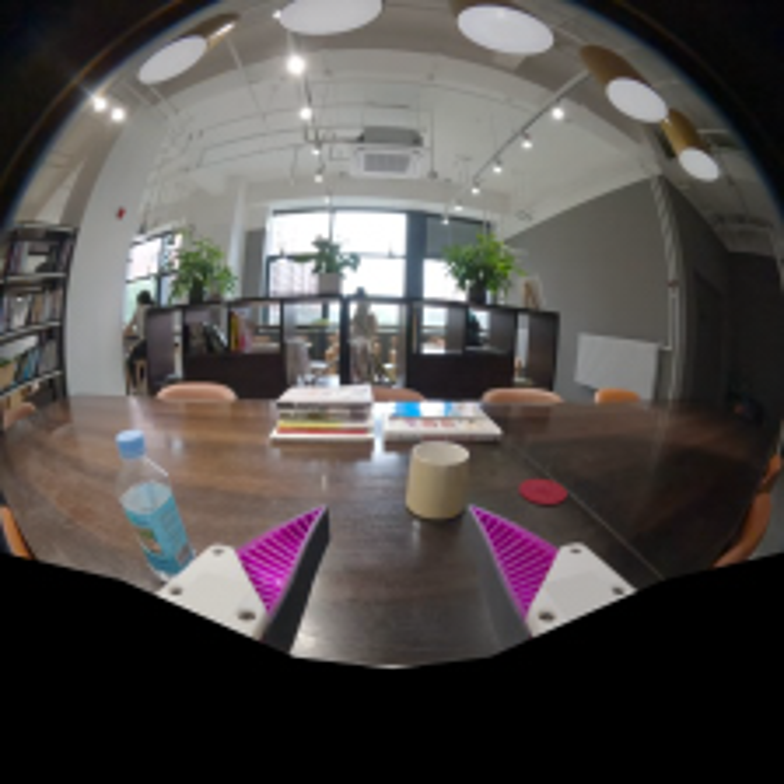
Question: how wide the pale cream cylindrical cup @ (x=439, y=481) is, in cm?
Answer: It's about 8.1 cm across.

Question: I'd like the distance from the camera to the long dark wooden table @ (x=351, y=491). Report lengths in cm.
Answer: Around 47.0 cm.

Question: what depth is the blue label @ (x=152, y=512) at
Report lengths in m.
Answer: 0.196 m.

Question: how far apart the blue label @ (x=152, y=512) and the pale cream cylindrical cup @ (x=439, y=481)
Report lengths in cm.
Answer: Straight line: 34.1 cm.

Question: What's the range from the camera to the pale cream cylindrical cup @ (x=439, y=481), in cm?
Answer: It's roughly 38.7 cm from the lens.

